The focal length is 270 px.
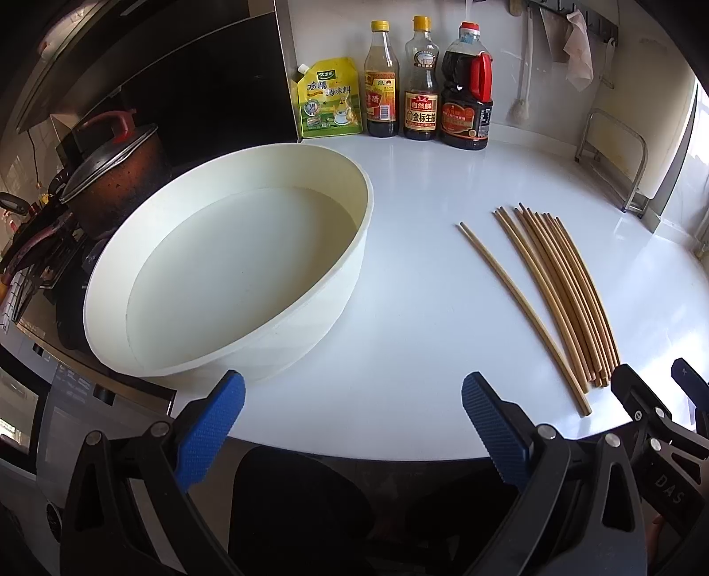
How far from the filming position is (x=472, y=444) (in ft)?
0.50

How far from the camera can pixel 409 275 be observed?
246 mm

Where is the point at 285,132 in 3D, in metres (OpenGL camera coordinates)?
(-0.137, 0.327, -0.456)

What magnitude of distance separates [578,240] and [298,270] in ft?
1.16

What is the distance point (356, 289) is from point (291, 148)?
0.18 m

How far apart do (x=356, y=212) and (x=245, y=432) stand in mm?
208

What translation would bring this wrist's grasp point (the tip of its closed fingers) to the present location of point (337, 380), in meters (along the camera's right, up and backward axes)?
(-0.011, -0.025, -0.060)

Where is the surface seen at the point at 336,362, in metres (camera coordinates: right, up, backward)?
(-0.013, -0.049, -0.199)

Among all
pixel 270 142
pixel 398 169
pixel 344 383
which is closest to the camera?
pixel 344 383

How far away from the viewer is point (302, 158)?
0.28 metres

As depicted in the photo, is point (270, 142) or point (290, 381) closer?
point (290, 381)

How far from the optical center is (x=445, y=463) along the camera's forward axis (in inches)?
5.91

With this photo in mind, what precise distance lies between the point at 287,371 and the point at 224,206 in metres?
0.23

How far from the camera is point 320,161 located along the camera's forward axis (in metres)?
0.26

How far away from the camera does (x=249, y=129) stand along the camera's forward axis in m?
0.45

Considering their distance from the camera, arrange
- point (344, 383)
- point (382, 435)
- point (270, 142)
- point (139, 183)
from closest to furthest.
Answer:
point (382, 435) < point (344, 383) < point (139, 183) < point (270, 142)

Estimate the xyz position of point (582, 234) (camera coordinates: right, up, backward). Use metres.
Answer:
(0.320, 0.088, -0.273)

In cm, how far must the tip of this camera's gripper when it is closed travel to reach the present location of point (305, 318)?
3.8

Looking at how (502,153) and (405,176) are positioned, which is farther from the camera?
(502,153)

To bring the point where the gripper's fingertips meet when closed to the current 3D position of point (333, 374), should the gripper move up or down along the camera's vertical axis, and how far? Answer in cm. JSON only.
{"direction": "down", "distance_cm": 2.2}

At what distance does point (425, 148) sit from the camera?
16.78 inches

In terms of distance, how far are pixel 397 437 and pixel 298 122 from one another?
21.71 inches

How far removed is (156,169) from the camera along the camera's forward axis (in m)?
0.28

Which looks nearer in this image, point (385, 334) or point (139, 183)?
point (385, 334)

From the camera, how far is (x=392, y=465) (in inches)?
6.27

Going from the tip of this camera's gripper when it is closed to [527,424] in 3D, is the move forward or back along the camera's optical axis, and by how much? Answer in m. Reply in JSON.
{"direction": "back", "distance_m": 0.062}

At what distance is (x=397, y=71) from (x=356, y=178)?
13.47 inches
